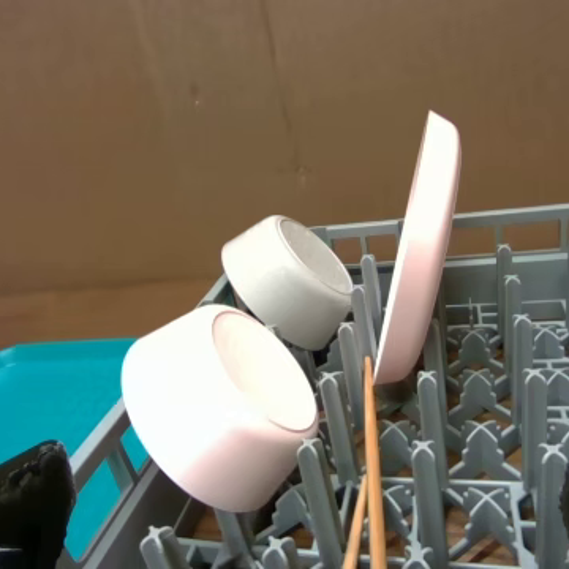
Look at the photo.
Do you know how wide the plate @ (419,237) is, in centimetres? Roughly 2.4 cm.
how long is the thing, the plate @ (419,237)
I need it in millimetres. 155 mm, roughly.
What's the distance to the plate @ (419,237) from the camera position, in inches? The camera is 10.7 in from the plate @ (419,237).
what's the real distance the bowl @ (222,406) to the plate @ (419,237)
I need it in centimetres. About 13.3 cm apart.
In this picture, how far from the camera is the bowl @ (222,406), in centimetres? 24.5 cm from the camera.
